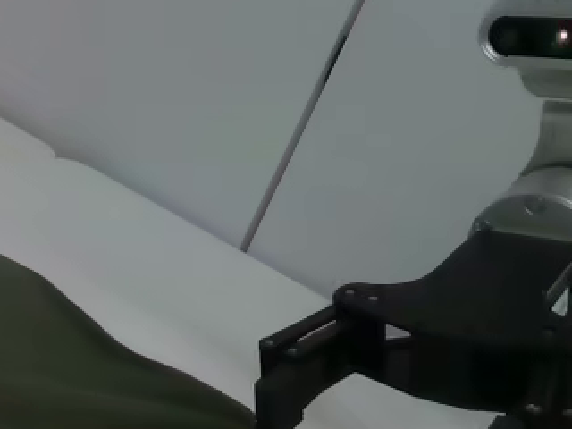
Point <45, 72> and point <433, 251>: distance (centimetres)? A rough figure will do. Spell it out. Thirty-nine centimetres
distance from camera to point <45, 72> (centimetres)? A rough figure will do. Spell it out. One hundred centimetres
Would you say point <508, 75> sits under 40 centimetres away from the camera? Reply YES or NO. NO
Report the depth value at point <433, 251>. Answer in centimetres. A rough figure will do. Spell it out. Ninety centimetres
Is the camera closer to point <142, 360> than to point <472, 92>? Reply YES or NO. YES
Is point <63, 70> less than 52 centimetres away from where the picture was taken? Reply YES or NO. NO
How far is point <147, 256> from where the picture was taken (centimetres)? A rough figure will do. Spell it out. Eighty-one centimetres
